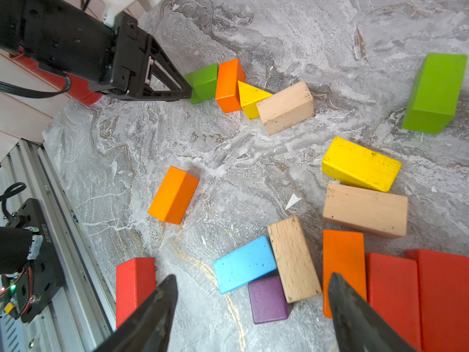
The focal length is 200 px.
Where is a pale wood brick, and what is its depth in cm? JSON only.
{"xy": [293, 259], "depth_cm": 16.6}
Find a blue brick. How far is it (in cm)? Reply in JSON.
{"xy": [245, 264], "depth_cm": 17.8}
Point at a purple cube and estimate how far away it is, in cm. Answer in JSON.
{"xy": [267, 300], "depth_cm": 16.3}
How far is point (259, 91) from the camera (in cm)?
23.9
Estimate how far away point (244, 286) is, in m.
0.199
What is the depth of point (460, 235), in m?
0.158
